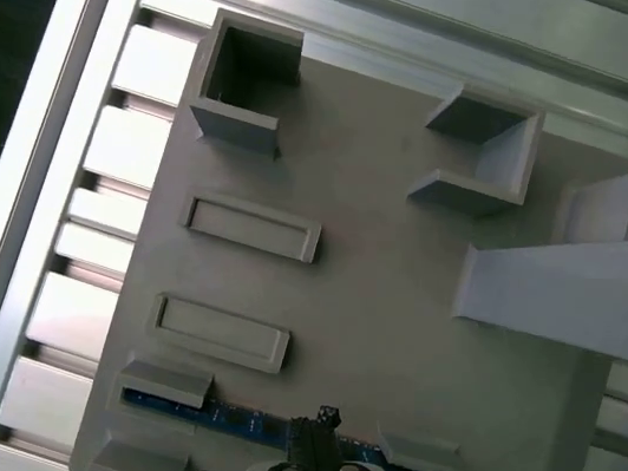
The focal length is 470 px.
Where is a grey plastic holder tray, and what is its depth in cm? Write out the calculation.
Pixel: (309, 281)
Endpoints: (135, 248), (603, 388)
Span in the image = sqrt((603 - 135)**2 + (388 - 248)**2) = 488 px
Actual span ~ 21.6 cm
Depth = focal length * actual span / span in the image = 470 * 21.6 / 488 = 20.8 cm
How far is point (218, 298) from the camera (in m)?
0.20
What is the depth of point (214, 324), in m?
0.19
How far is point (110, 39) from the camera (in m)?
0.21
